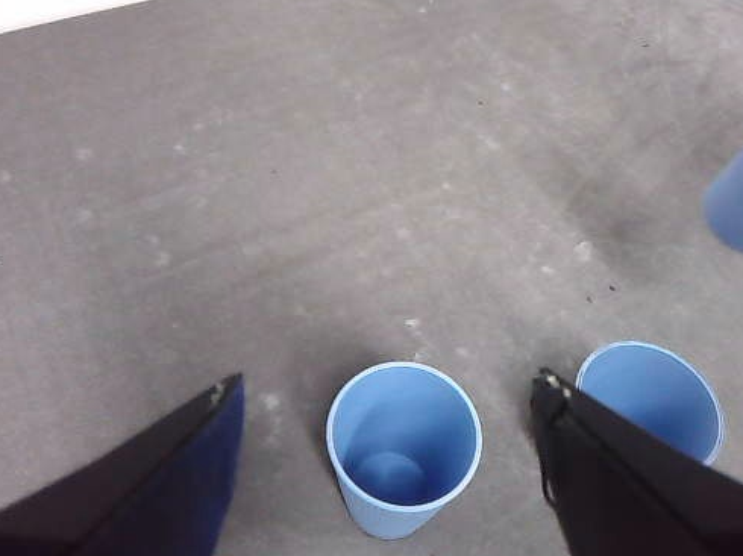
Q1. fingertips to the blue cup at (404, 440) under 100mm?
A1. no

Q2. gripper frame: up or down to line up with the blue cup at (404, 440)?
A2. down

